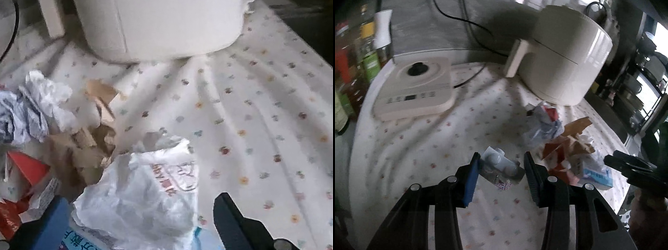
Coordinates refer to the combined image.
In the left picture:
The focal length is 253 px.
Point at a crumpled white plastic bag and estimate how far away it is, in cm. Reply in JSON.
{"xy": [148, 198], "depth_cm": 15.1}
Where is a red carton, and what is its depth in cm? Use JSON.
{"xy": [8, 210], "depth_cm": 16.4}
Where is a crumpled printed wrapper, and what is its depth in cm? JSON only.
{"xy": [25, 112], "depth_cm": 20.4}
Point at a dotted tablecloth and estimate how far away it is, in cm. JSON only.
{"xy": [283, 136], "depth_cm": 19.4}
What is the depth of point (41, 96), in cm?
21.1
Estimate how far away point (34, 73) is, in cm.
22.7
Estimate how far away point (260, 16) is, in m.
0.314
